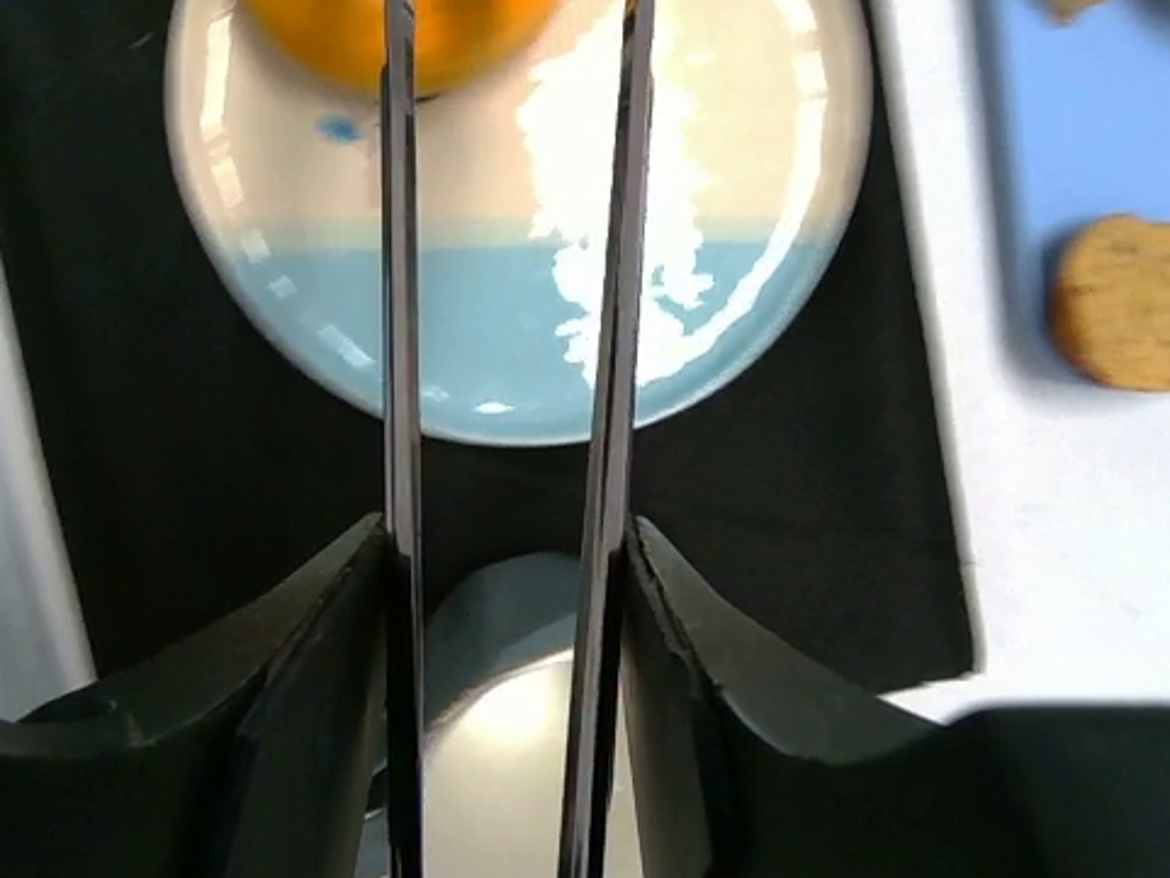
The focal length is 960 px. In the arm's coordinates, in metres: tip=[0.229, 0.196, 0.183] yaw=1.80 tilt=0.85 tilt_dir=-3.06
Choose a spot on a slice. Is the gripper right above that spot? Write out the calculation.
Slice: pixel (1156, 310)
Going straight down, the gripper lands at: (446, 461)
Offset right in the image ≈ 0.236 m
Offset up in the image ≈ 0.052 m
Image right, in the arm's axes = (cos(yaw), sin(yaw)) = (cos(1.80), sin(1.80)) = (-0.227, 0.974)
Image up, in the arm's axes = (-sin(yaw), cos(yaw)) = (-0.974, -0.227)
Move = offset right × image right + offset up × image up = 0.236 × (-0.227, 0.974) + 0.052 × (-0.974, -0.227) = (-0.104, 0.218) m
New position = tip + move = (0.229, 0.196) + (-0.104, 0.218) = (0.125, 0.414) m
Distance to move = √((-0.104)² + 0.218²) = 0.242 m
Lined up (within 0.02 m)? 0.242 ≥ 0.02, so no
